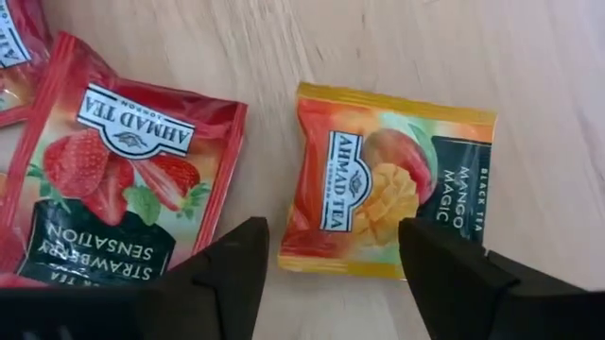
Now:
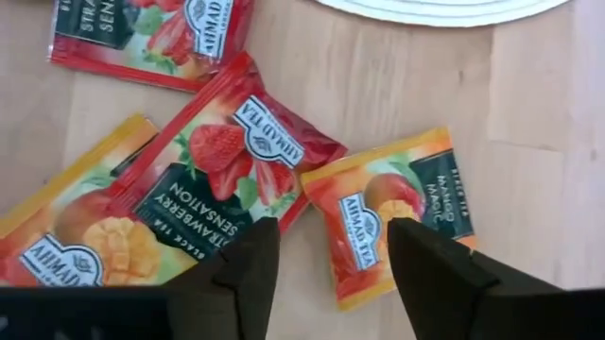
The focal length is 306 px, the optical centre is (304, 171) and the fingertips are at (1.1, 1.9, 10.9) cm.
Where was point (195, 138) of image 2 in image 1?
[47, 163]
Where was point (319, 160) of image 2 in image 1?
[216, 131]
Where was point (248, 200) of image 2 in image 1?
[149, 213]
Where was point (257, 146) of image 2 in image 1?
[125, 145]
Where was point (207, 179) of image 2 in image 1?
[85, 206]
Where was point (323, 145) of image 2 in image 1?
[216, 112]
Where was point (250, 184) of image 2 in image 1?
[141, 193]
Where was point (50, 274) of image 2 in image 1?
out of view
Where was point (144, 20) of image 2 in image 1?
out of view
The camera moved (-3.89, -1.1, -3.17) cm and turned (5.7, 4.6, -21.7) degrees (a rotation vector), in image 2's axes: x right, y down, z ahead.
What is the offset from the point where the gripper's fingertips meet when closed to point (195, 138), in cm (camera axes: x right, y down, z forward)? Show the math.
Same point in image 1: (47, 163)
Lens distortion: small
With the camera's turn undone = (47, 163) rotated by (-5.7, -4.6, 21.7) degrees = (24, 88)
Shift in x = 24 - 195 = -171 px
Pixels from centre = 24 - 304 = -280 px
Depth = (focal length * move right - pixels from centre * move ahead) / shift = (306 * (-3.89) - (-280) * (-3.17)) / (-171) = (-1190.34 - 887.6) / (-171) = -2077.94 / (-171) = 12.2 cm
Right of the camera = (x - centre x) * depth / focal length = (195 - 304) * 12.2 / 306 = -4.3 cm
Down from the camera = (y - centre y) * depth / focal length = (138 - 171) * 12.2 / 306 = -1.3 cm
Offset = (right, down, depth) - fingertips = (-4.3, -1.3, 12.2) - (1.1, 1.9, 10.9) = (-5.4, -3.2, 1.3) cm
Is that point where the fingertips would close? no
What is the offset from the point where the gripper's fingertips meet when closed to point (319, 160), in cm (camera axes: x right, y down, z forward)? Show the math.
Same point in image 1: (216, 131)
Lens distortion: small
With the camera's turn undone = (216, 131) rotated by (-5.7, -4.6, 21.7) degrees = (206, 126)
Shift in x = 206 - 319 = -113 px
Pixels from centre = 206 - 304 = -98 px
Depth = (focal length * move right - pixels from centre * move ahead) / shift = (306 * (-3.89) - (-98) * (-3.17)) / (-113) = (-1190.34 - 310.66) / (-113) = -1501 / (-113) = 13.3 cm
Right of the camera = (x - centre x) * depth / focal length = (319 - 304) * 13.3 / 306 = 0.7 cm
Down from the camera = (y - centre y) * depth / focal length = (160 - 171) * 13.3 / 306 = -0.5 cm
Offset = (right, down, depth) - fingertips = (0.7, -0.5, 13.3) - (1.1, 1.9, 10.9) = (-0.4, -2.4, 2.4) cm
Is that point where the fingertips would close? no
